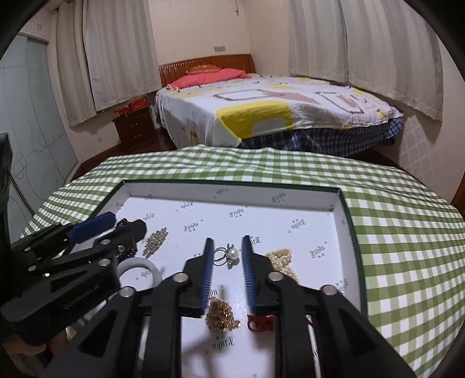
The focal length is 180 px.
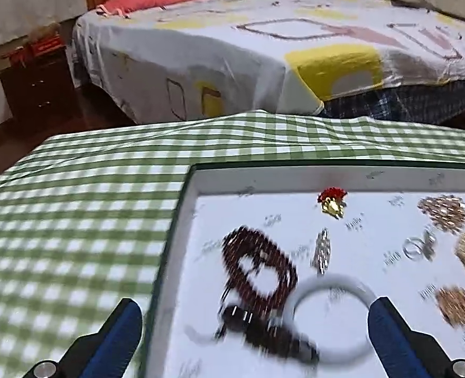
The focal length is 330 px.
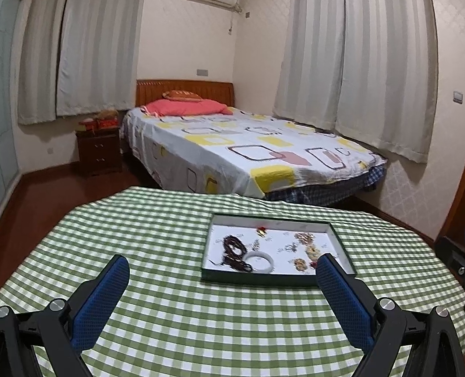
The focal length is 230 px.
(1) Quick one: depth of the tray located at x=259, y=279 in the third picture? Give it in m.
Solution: 0.412 m.
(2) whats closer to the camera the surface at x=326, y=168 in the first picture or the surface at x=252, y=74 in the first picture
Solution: The surface at x=326, y=168 in the first picture.
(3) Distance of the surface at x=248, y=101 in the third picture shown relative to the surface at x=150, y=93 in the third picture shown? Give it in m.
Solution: 1.270 m.
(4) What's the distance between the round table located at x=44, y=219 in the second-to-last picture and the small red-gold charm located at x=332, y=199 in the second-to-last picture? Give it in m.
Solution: 0.309 m.
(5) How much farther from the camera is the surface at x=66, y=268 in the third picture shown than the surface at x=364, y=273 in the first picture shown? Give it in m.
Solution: 0.271 m.
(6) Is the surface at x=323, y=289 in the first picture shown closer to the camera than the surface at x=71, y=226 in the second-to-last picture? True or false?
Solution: True.
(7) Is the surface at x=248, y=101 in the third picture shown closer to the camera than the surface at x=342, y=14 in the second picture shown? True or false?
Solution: False.
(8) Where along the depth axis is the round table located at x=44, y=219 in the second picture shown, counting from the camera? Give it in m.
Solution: 0.325 m.
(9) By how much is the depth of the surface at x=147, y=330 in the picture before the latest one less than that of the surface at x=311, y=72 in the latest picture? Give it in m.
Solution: 1.721 m.
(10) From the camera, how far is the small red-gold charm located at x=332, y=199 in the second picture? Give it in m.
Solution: 0.294 m.
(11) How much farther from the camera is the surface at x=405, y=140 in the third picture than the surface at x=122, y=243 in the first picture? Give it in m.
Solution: 1.254 m.
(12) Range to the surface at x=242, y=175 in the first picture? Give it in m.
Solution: 0.266 m.
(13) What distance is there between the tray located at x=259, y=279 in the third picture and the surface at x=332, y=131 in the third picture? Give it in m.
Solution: 1.942 m.
